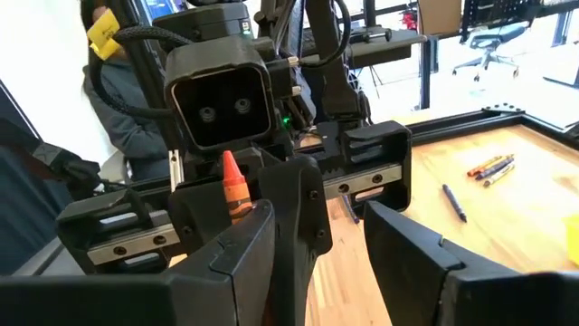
The lateral shift required before the jaws line up with the orange-red crayon at [238, 198] is 31 mm to the left.
Aligning the fingers with the orange-red crayon at [238, 198], as seen in the wrist camera, takes a vertical move of 5 mm up.
